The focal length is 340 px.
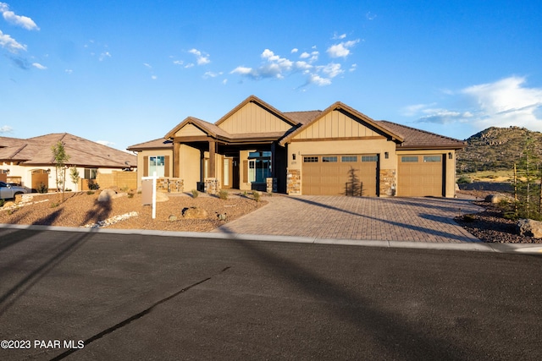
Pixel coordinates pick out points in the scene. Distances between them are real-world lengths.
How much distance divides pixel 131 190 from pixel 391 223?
1951cm

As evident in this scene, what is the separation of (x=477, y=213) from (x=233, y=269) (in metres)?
11.1

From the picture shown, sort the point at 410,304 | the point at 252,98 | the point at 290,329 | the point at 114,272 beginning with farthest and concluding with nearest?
the point at 252,98 > the point at 114,272 > the point at 410,304 > the point at 290,329

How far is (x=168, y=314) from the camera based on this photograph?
462cm

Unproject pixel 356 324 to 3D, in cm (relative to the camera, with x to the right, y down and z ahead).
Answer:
(106, 179, 427)

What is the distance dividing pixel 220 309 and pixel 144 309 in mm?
1078

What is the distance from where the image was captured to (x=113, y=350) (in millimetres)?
3686

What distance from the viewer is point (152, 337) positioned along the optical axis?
3.96 meters

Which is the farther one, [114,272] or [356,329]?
[114,272]

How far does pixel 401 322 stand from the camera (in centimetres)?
431

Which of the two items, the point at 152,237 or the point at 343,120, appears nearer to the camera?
the point at 152,237

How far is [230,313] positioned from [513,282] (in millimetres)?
4784

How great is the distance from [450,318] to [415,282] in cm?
149

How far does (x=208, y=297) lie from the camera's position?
5.30 metres

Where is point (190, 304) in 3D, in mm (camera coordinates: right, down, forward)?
(-1159, 1803, 4984)

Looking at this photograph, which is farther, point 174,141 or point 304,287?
point 174,141

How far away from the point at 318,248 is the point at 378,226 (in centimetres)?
387

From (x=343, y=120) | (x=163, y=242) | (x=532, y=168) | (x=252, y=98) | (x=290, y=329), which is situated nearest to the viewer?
(x=290, y=329)

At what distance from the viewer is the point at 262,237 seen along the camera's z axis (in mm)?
10305

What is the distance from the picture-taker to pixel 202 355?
357cm

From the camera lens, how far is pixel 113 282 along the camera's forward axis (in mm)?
6102

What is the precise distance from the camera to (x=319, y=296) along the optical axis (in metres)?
5.28

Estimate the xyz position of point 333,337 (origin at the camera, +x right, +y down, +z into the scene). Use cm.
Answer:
(71, 180, 392)
